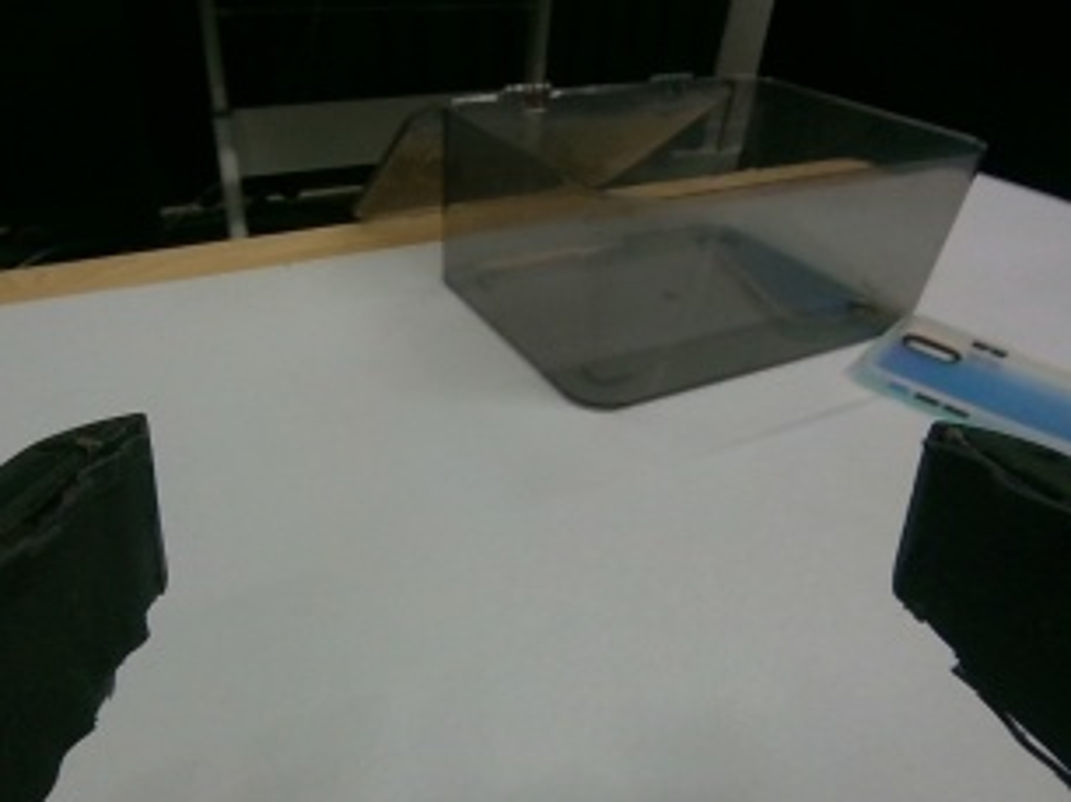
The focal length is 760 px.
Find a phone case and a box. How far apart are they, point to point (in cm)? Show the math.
Phone case: pixel (946, 372), depth ~ 38.2 cm
Box: pixel (698, 222), depth ~ 30.3 cm
Offset across the image ~ 16.1 cm
Depth offset = 38.2 - 30.3 = 7.9 cm
Total distance = sqrt(offset across the image**2 + depth offset**2) = sqrt(16.1**2 + 7.9**2) = 17.9 cm
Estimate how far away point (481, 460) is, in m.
0.314
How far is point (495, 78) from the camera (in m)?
1.928
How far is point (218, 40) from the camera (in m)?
1.540
